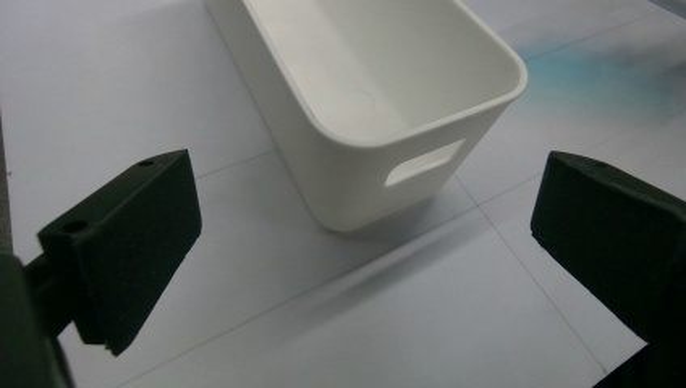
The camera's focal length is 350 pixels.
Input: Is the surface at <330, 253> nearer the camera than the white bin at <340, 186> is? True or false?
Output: False
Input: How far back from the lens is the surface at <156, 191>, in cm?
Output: 7.4 centimetres, roughly.
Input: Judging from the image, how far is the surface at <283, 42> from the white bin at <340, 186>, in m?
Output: The distance is about 0.184 metres.
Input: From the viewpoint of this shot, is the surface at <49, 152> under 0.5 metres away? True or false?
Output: True
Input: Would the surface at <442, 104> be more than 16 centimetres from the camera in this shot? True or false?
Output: True
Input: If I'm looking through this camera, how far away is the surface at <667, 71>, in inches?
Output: 12.0 inches or so.
